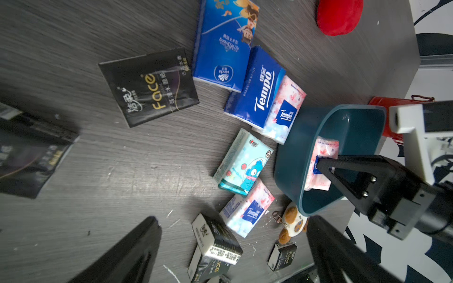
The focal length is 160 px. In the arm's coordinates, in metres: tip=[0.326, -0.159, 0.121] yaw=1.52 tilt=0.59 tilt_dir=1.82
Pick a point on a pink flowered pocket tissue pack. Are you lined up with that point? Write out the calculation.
Pink flowered pocket tissue pack: pixel (324, 149)
Going straight down, the gripper lands at: (180, 159)
Offset right in the picture ≈ 0.182 m
Offset up in the picture ≈ -0.006 m (as if seen from straight overhead; perspective puts the point's pixel above the landing spot)
Picture right, in the arm's axes = (cos(yaw), sin(yaw)) = (cos(1.52), sin(1.52)) = (0.051, 0.999)
Picture up, in the arm's axes = (-sin(yaw), cos(yaw)) = (-0.999, 0.051)
Move = offset right × picture right + offset up × picture up = 0.182 × (0.051, 0.999) + (-0.006) × (-0.999, 0.051) = (0.015, 0.182) m
New position = tip + move = (0.326, -0.159) + (0.015, 0.182) = (0.341, 0.023) m
Length of the move = √(0.015² + 0.182²) = 0.183 m
Lined up (within 0.02 m)? 0.183 ≥ 0.02, so no
